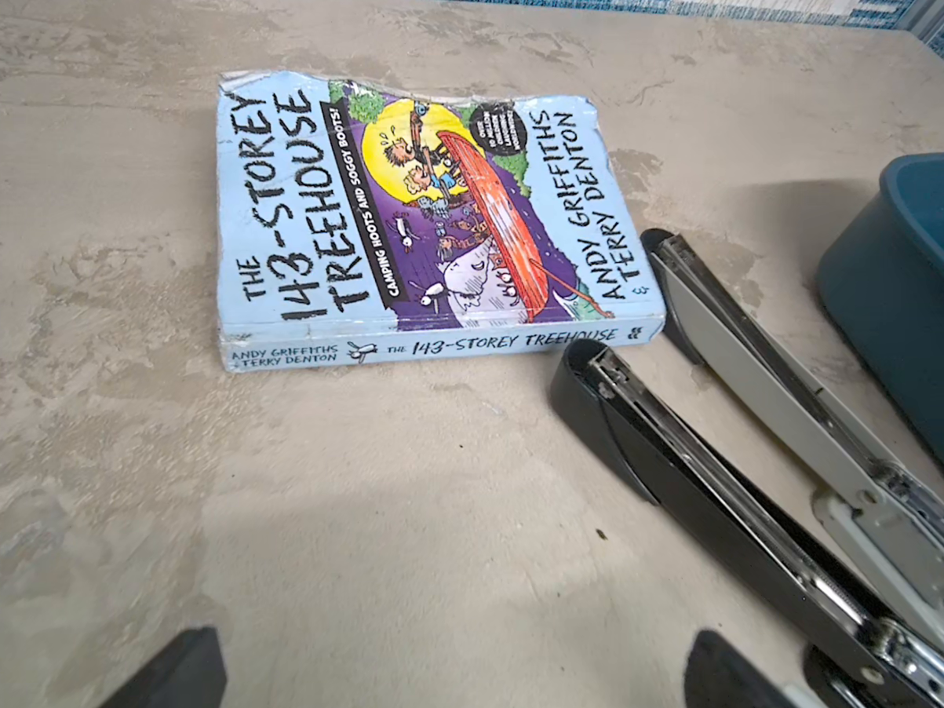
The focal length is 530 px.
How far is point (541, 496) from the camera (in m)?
0.209
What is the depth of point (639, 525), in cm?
21.1
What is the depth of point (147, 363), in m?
0.206
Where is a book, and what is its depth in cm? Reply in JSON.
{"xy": [428, 229], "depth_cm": 23.9}
